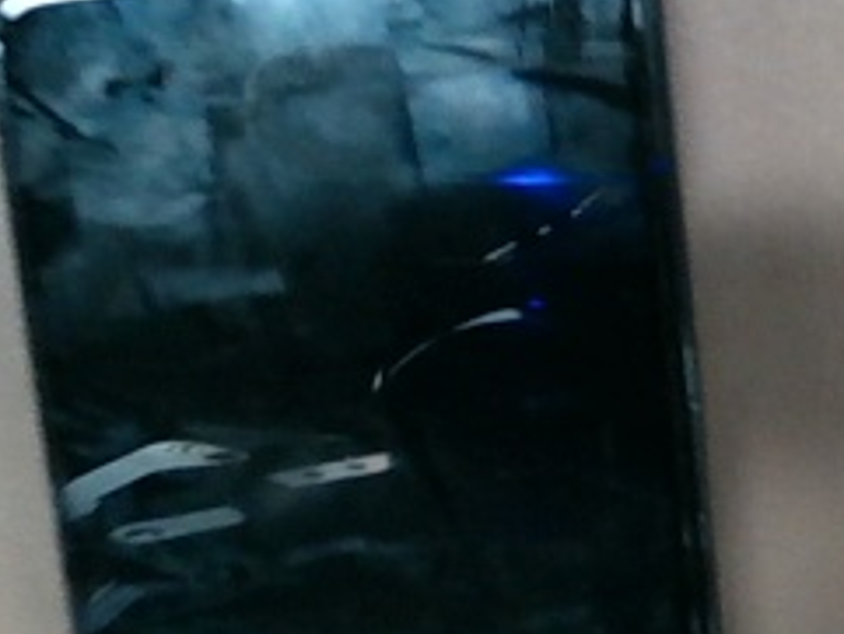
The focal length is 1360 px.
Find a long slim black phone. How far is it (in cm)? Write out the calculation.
Position in the image: (351, 197)
Opposite edges: (65, 555), (703, 495)
Size in pixels = √((703 − 65)² + (555 − 495)²) = 641 px
True size ≈ 7.1 cm
Distance = focal length × true size / size in pixels = 1360 × 7.1 / 641 = 15.1 cm
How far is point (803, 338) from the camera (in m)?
0.154
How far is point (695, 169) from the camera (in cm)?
15.1
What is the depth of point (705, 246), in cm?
15.3
